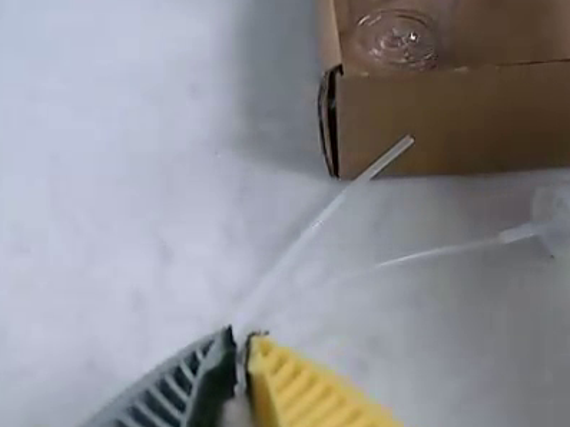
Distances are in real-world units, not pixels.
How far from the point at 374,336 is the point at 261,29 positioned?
156 mm

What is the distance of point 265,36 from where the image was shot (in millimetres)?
293

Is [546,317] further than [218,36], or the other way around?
[218,36]

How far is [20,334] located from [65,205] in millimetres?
53

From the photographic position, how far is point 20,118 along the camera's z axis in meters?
0.272

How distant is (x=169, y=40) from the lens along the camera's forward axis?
0.294 meters

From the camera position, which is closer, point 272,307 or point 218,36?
point 272,307

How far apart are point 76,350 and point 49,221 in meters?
0.055

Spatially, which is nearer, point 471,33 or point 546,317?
point 546,317

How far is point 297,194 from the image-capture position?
248mm

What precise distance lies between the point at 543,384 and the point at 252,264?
101 mm

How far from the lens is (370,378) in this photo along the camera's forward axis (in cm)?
20.1

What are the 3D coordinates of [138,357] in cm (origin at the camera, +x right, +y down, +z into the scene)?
(-4.9, 4.8, 21.6)

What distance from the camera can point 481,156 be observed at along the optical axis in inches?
9.12

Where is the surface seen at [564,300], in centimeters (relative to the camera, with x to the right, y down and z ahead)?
(9.0, 2.8, 21.2)

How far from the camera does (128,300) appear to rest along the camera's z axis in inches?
8.97

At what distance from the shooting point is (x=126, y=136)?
0.266 m

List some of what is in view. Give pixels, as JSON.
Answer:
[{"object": "thin clear dip tube", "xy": [314, 229]}]
